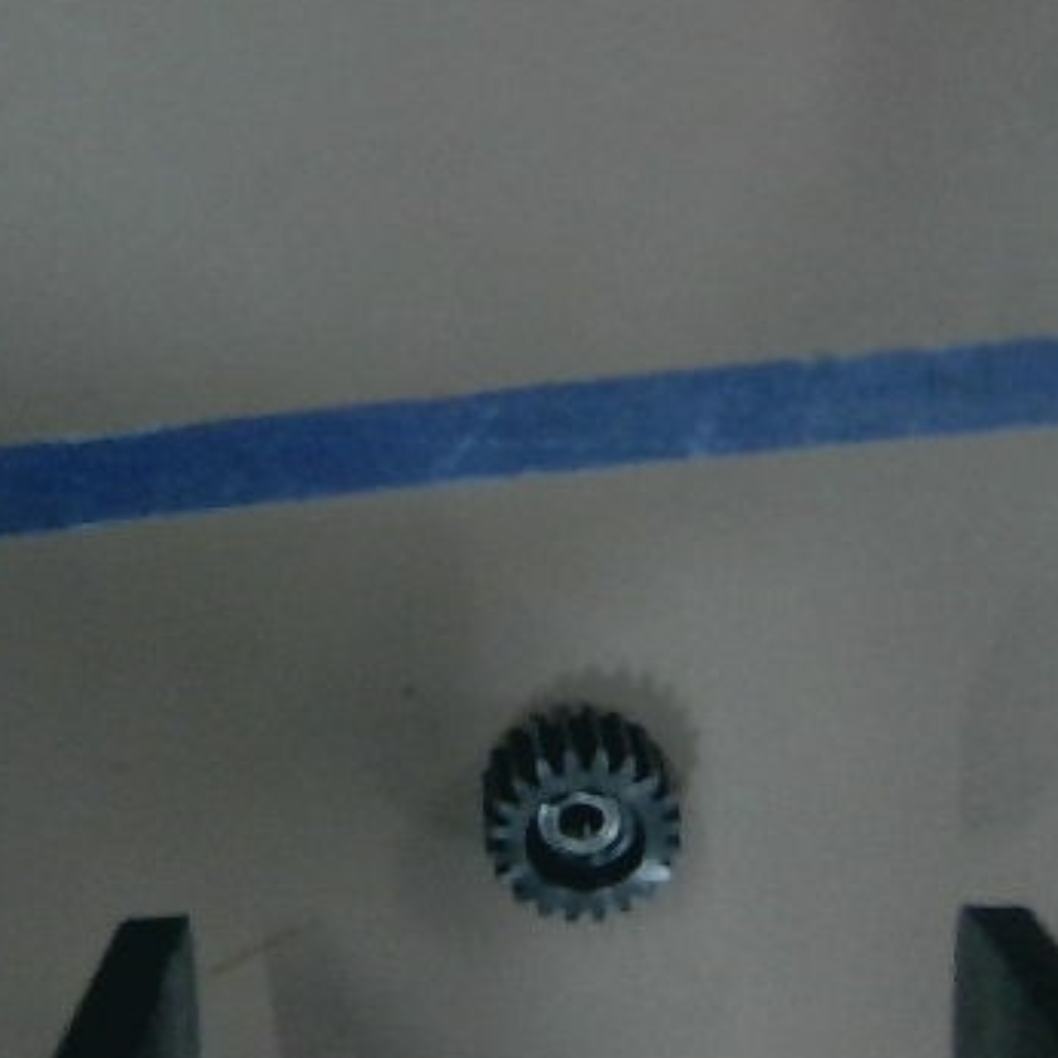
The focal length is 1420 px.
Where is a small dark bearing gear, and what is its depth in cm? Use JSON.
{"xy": [582, 811], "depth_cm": 16.2}
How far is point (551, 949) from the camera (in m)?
0.173
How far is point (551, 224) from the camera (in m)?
0.146
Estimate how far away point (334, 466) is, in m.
0.154
